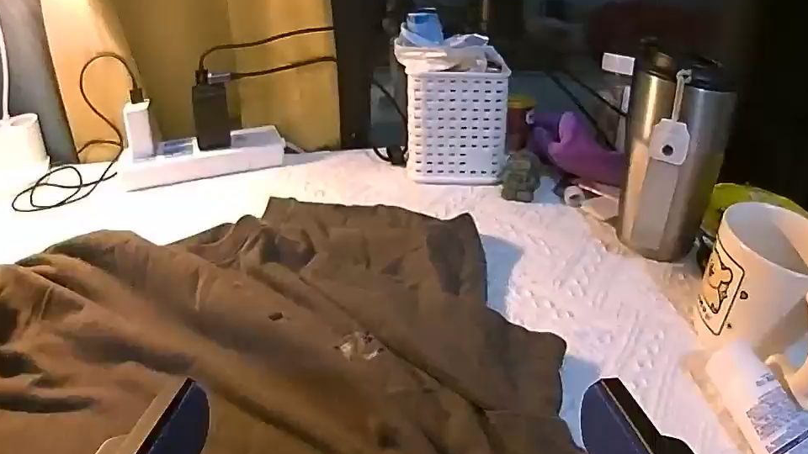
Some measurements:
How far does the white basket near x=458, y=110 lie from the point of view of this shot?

480 millimetres

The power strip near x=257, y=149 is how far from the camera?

550 millimetres

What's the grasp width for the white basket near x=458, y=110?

95 millimetres

